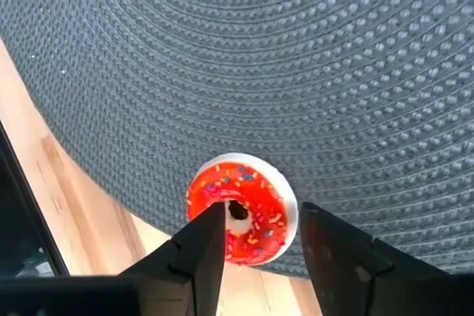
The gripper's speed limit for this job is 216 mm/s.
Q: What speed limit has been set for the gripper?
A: The gripper's speed limit is set to 216 mm/s.
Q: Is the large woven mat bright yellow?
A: No, the woven mat is grey.
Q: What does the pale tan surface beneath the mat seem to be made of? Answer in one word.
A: Wood
Q: I need the offset from my fingertips to the red donut at (255, 195) along my own left/right, up/down and forward/back axes. In inches, please. Leave out the unit. Count left and up and forward as positive.
A: (0.2, 0.3, 0.0)
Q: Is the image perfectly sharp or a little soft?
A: A little soft.
